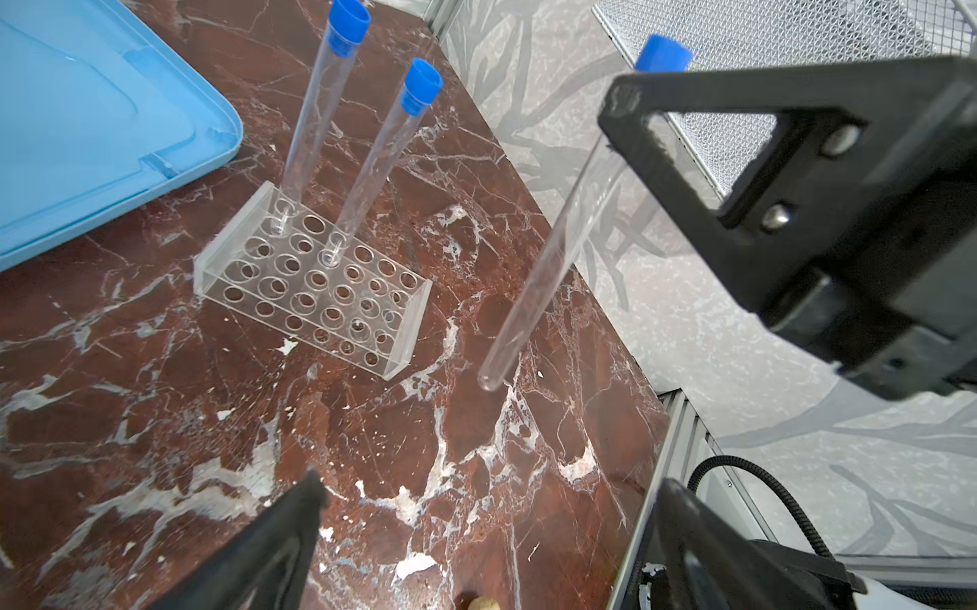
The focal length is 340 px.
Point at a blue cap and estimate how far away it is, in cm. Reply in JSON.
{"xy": [663, 56], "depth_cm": 11.0}
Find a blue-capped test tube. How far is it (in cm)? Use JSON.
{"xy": [347, 26], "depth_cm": 14.9}
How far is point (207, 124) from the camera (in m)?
0.25
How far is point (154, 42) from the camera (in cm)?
24.5
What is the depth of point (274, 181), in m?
0.28
